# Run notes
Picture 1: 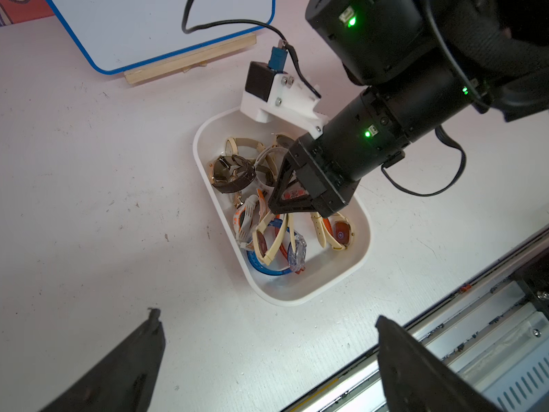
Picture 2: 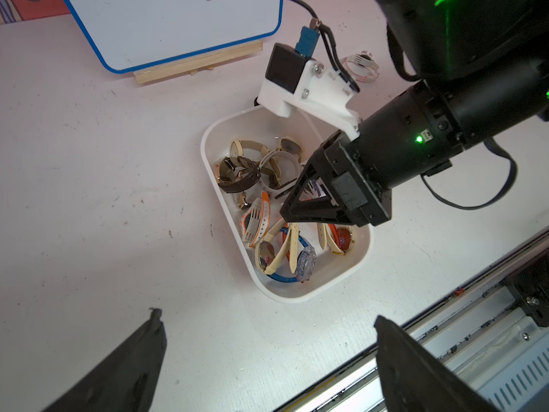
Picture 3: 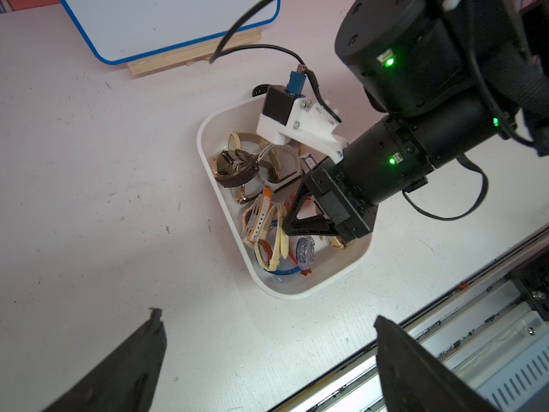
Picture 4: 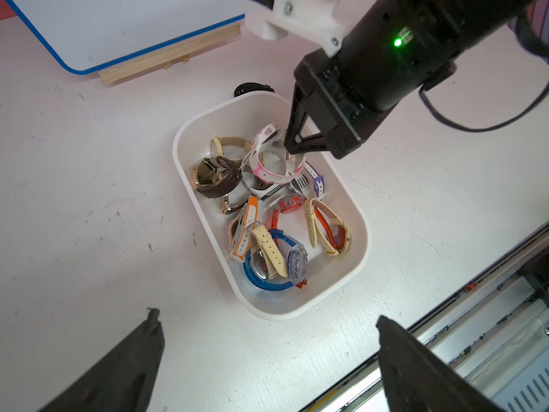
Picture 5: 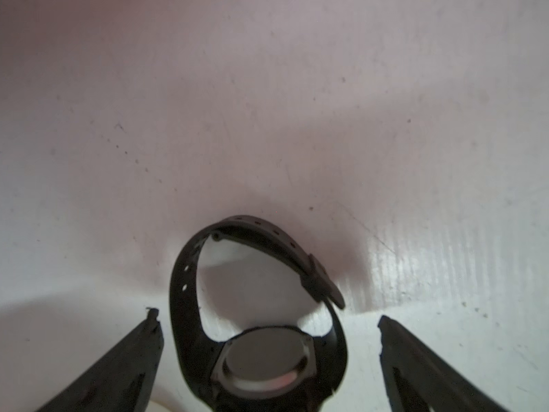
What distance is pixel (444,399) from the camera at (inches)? The camera is separated from pixel (444,399) by 2.5 in.
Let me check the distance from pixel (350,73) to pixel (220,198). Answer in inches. Straight-line distance, pixel (350,73) to pixel (220,198): 2.5 in.
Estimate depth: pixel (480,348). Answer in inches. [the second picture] The range from the camera to pixel (480,348) is 12.7 in.
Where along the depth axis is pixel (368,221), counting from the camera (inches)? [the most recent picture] The image puts pixel (368,221) at a depth of 3.7 in.
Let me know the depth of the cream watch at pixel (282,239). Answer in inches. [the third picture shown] The z-distance from the camera to the cream watch at pixel (282,239) is 10.8 in.
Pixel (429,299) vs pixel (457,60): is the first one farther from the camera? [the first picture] Yes
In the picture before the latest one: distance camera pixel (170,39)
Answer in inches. The camera depth at pixel (170,39) is 13.3 in.
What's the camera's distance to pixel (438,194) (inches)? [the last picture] Pixel (438,194) lies at roughly 3.5 in from the camera.
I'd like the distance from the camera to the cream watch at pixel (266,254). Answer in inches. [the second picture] The cream watch at pixel (266,254) appears at a camera distance of 12.1 in.
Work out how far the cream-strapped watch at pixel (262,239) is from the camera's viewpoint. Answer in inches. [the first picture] The distance from the camera to the cream-strapped watch at pixel (262,239) comes out to 11.7 in.
